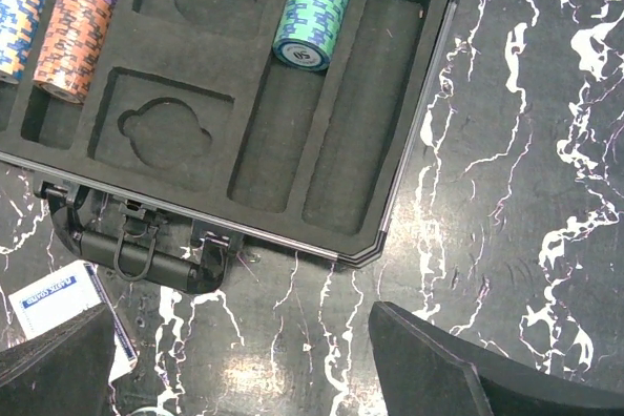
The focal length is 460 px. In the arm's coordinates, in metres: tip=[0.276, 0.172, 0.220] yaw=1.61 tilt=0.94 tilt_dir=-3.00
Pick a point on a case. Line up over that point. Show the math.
Case: pixel (240, 142)
Where the gripper would land: (270, 289)
Gap right in the image: about -0.015 m
Gap up in the image: about 0.099 m
Image right, in the arm's axes = (cos(yaw), sin(yaw)) = (cos(1.61), sin(1.61)) = (-0.039, 0.999)
Image up, in the arm's axes = (-sin(yaw), cos(yaw)) = (-0.999, -0.039)
Move = gap right * image right + gap up * image up = -0.015 * (-0.039, 0.999) + 0.099 * (-0.999, -0.039) = (-0.098, -0.019) m
Target = tip + move = (0.276, 0.172) + (-0.098, -0.019) = (0.178, 0.153) m
Distance to move = sqrt((-0.098)^2 + (-0.019)^2) = 0.100 m
Lined up to begin with (within 0.02 m)? 0.100 >= 0.02, so no
